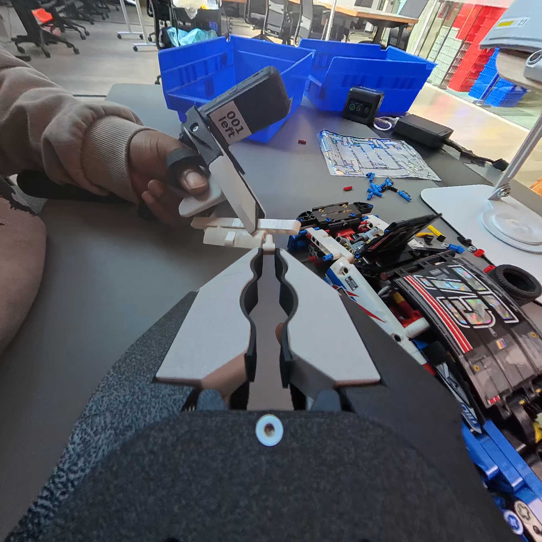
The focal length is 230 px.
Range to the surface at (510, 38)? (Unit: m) The depth of the surface at (510, 38) is 0.261 metres.
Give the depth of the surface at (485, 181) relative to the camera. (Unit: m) Measured from the camera, the surface at (485, 181) is 0.415 metres away.
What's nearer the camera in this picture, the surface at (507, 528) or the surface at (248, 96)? Comparing the surface at (507, 528) with the surface at (248, 96), the nearer to the camera is the surface at (507, 528).
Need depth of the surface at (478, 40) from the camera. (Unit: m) The distance between the lens and the surface at (478, 40) is 3.469 metres.
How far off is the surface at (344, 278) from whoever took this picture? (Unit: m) Along the camera's viewing axis, the surface at (344, 278) is 0.193 metres out.
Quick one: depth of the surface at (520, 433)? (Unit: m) The estimated depth of the surface at (520, 433) from the camera is 0.124 metres.
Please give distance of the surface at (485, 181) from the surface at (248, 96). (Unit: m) The 3D distance between the surface at (485, 181) and the surface at (248, 96) comes to 0.456 metres.
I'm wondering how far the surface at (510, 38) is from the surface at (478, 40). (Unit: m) The Euclidean distance from the surface at (478, 40) to the surface at (510, 38) measures 5.404 metres.
